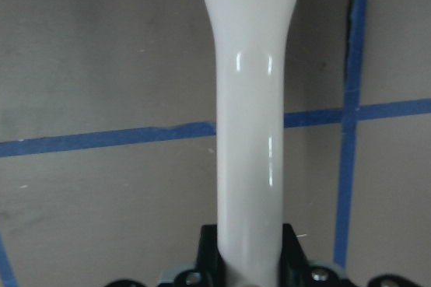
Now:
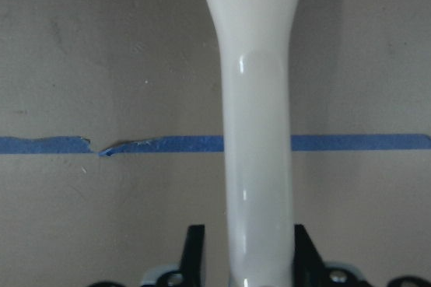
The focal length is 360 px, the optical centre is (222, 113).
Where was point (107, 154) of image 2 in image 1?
hidden
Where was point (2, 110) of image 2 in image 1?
[144, 104]
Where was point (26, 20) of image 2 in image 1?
[166, 25]
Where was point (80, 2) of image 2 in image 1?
hidden
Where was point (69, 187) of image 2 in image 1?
[199, 166]
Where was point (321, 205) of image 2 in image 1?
[418, 165]
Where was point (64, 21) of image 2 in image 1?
[197, 22]
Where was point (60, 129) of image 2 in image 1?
[192, 116]
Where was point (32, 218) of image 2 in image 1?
[166, 198]
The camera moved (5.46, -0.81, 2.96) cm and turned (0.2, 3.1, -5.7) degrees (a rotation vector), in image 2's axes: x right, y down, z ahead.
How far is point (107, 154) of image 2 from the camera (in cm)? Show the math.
Same point in image 1: hidden, so can't triangulate
Depth by eye ≈ 19.3 cm
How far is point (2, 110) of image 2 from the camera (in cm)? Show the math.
Same point in image 1: (144, 104)
Lens distortion: small
Corrected for the turn = (144, 104) rotated by (-0.2, -3.1, 5.7) degrees = (125, 96)
Shift in x = 125 - 2 = 123 px
Pixels from centre = 125 - 222 = -97 px
Depth = (focal length × move right - pixels from centre × move ahead) / shift = (360 × 5.46 - (-97) × 2.96) / 123 = (1965.6 - (-287.12)) / 123 = 2252.72 / 123 = 18.3 cm
